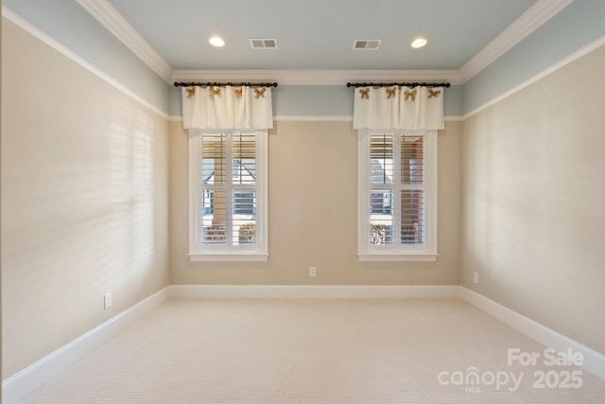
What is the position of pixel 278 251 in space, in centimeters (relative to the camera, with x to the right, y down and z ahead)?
(-30, 61, 388)

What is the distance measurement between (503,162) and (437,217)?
38.6 inches

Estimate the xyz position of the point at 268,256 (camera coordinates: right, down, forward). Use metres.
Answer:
(-0.41, 0.67, 3.87)

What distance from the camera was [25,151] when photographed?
2.07 meters

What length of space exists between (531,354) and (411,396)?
1239mm

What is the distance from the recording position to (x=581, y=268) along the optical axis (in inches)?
94.4

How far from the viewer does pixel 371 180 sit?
153 inches

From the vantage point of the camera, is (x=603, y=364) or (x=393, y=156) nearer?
(x=603, y=364)

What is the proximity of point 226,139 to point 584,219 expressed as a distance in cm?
353

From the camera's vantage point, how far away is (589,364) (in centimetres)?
233

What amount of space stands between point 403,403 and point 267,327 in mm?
1421

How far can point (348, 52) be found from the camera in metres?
3.35

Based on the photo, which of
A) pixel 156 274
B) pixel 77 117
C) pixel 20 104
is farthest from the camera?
pixel 156 274

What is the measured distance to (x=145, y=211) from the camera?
11.0 ft

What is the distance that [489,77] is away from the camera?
11.1ft

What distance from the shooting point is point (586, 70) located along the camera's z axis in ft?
7.73

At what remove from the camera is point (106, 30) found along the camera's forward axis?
9.14 ft

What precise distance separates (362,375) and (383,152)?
2.52 metres

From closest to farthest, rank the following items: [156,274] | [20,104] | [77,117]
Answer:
[20,104], [77,117], [156,274]

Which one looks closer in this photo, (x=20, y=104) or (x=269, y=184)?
(x=20, y=104)

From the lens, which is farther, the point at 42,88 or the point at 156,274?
the point at 156,274

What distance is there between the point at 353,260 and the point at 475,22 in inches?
108

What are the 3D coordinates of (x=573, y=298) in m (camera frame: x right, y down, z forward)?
(2.11, 0.75, 2.46)
